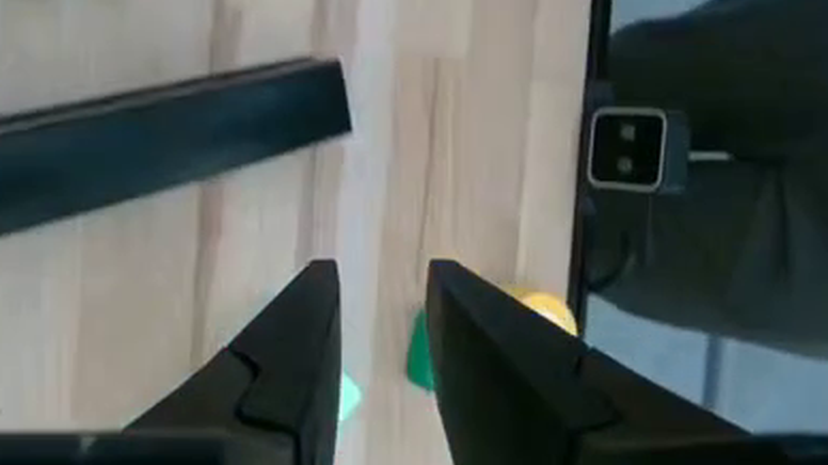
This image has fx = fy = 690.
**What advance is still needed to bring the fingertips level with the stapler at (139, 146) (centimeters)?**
11.1 centimetres.

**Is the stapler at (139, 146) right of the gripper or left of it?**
Left.

